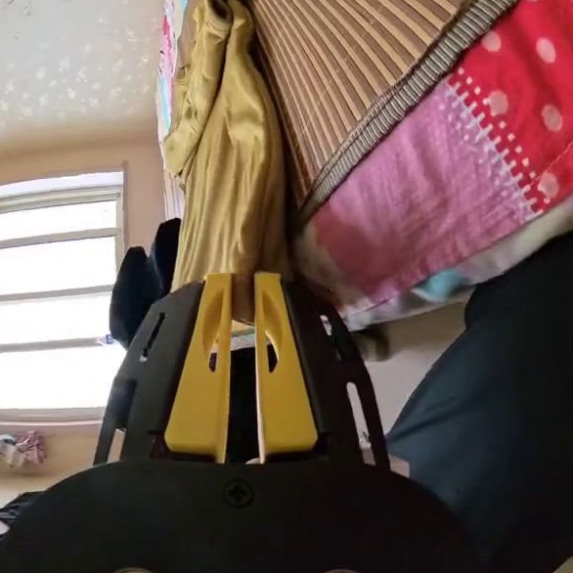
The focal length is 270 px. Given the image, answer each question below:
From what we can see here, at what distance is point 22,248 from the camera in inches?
59.51

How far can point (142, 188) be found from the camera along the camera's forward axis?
1.850 metres

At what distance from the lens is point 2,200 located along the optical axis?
140.9 centimetres

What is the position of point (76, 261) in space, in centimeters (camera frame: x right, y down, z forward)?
(-161.4, -19.4, 171.7)

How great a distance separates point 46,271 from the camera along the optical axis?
1.589m

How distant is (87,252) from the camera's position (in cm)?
176.6

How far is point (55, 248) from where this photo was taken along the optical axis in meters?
1.645

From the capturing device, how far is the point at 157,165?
191.8 cm

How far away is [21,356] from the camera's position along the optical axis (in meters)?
1.381

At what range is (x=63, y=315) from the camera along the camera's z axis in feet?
5.251
